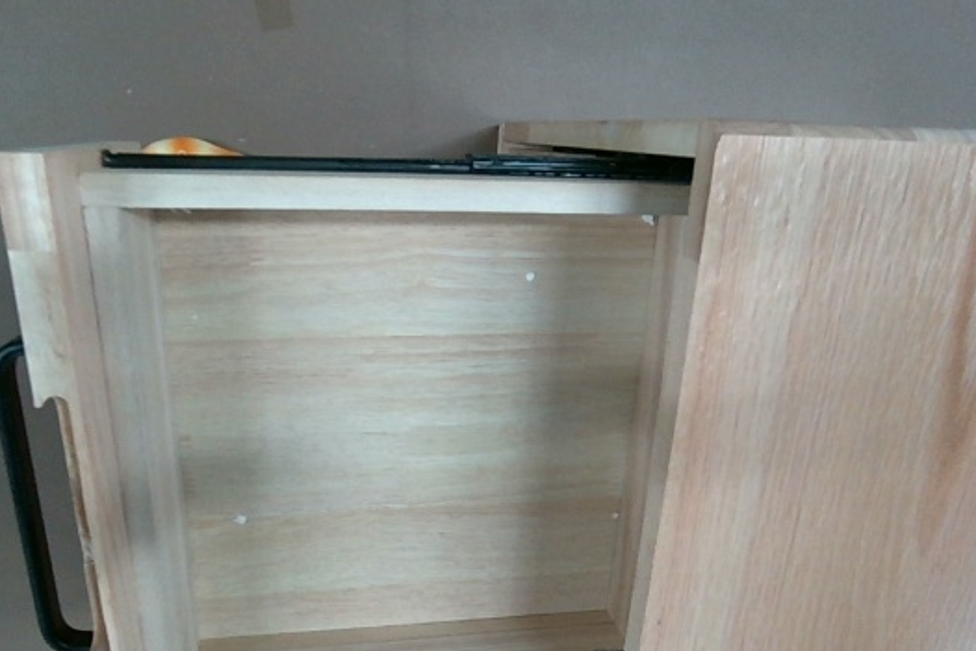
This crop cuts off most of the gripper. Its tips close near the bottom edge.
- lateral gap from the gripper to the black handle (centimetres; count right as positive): -17.3
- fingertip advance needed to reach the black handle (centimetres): 17.4
